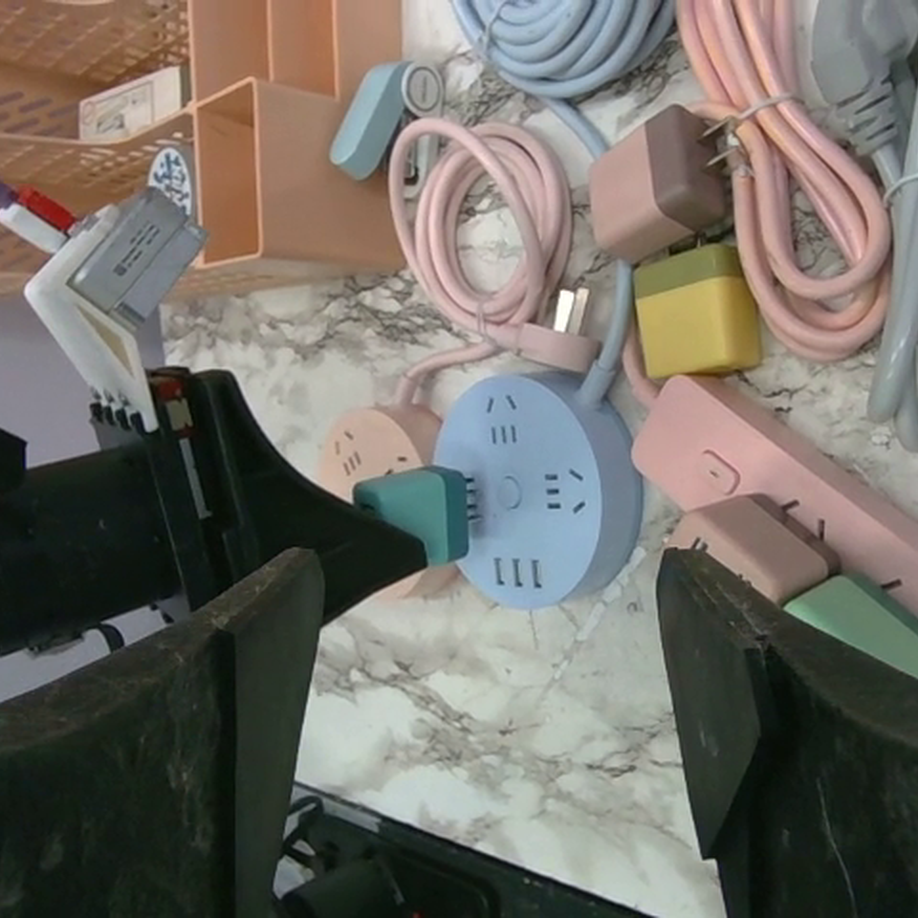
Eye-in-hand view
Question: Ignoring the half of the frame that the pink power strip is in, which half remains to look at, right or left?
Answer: left

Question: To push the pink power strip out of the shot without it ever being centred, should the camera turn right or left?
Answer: left

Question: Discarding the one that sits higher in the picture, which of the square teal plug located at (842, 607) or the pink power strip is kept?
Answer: the square teal plug

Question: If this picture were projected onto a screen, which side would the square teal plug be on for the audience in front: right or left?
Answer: right

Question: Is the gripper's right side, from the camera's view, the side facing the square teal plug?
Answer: yes

